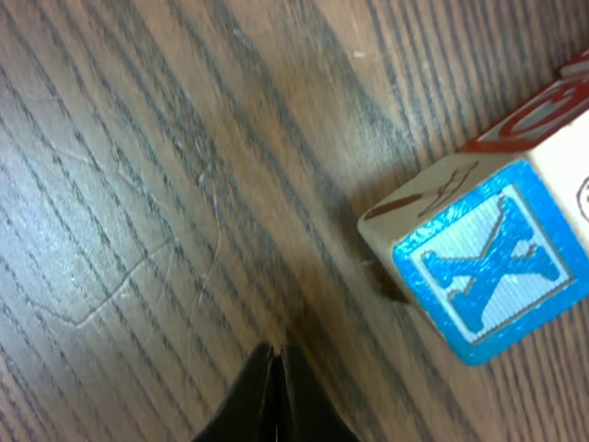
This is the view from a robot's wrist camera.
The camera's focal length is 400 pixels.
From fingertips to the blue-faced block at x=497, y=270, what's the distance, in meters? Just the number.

0.053

